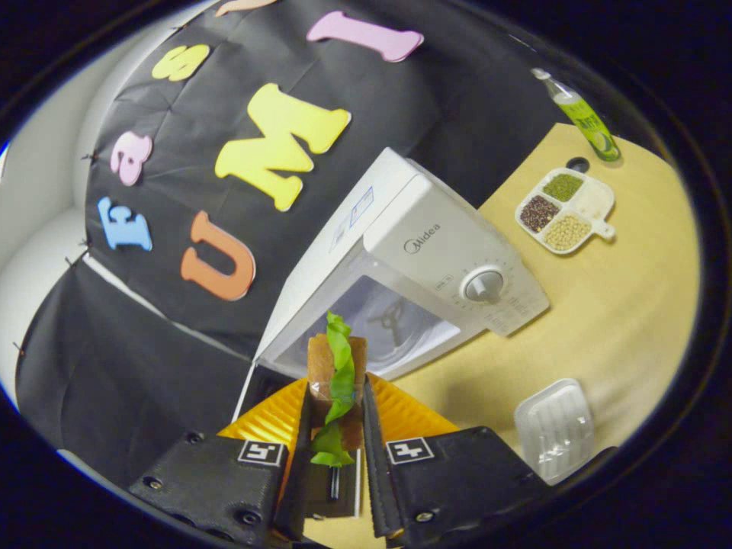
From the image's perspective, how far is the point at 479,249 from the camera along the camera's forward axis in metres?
0.19

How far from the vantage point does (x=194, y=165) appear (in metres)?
0.55

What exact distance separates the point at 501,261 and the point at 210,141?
0.78 meters

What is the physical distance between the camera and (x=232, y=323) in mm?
958

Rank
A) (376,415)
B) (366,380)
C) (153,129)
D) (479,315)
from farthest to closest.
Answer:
(153,129) > (479,315) > (366,380) > (376,415)

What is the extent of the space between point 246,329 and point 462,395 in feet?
3.12

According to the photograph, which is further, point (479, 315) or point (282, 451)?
point (479, 315)

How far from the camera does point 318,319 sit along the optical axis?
11.97 inches

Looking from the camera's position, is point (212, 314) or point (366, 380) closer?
point (366, 380)

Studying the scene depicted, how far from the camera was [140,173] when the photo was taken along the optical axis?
20.49 inches

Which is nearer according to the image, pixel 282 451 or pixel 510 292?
pixel 282 451

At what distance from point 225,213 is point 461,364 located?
0.77m

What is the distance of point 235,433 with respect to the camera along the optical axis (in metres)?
0.07

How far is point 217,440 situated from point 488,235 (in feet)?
0.73

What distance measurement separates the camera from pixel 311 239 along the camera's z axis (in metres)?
0.71

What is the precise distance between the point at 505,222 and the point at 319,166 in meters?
0.46

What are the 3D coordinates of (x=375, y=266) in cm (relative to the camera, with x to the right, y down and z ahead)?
(1.0, -0.9, 23.8)

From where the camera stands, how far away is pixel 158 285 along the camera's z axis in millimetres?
840

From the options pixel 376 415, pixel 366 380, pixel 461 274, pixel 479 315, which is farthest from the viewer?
pixel 479 315

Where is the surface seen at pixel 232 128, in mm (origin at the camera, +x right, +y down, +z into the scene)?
(-353, -478, 494)

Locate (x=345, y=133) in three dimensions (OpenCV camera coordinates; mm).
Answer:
(-37, -396, 513)

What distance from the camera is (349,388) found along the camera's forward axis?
4.50 inches

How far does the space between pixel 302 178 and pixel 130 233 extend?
834 millimetres
